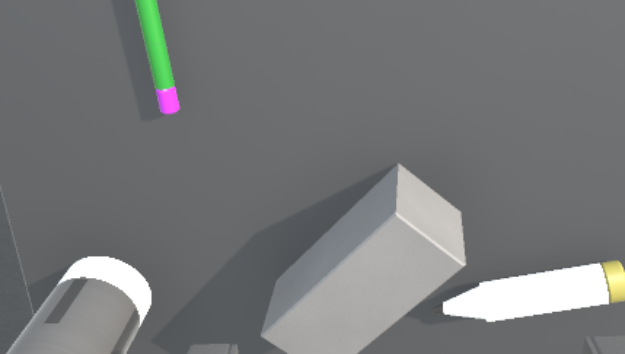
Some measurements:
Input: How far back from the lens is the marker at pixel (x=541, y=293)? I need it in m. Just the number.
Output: 0.276
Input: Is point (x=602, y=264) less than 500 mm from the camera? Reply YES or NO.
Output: YES
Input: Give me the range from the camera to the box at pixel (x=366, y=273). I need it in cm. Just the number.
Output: 25.5
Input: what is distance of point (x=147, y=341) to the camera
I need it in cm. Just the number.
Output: 34.6
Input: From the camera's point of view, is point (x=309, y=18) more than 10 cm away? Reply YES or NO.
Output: YES
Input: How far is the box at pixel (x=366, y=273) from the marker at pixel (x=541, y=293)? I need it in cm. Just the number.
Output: 8.2
